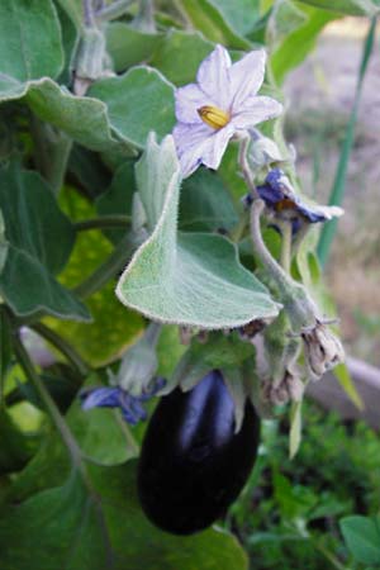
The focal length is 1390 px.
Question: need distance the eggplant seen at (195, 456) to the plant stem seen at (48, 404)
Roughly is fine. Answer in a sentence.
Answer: Going straight from the eggplant seen at (195, 456) to the plant stem seen at (48, 404) covers 4 in.

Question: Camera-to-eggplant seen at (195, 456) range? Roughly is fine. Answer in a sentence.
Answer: From the viewpoint of this photo, the eggplant seen at (195, 456) is 23 in away.

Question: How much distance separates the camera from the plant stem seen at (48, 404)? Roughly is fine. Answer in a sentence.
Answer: The depth of the plant stem seen at (48, 404) is 26 in.

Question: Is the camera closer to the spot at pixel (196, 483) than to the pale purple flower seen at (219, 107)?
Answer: no

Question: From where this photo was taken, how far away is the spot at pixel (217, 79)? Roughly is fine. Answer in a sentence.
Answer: The distance from the camera to the spot at pixel (217, 79) is 20 in.

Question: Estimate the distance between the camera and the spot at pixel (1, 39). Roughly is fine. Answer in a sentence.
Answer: From where the picture was taken, the spot at pixel (1, 39) is about 21 in away.

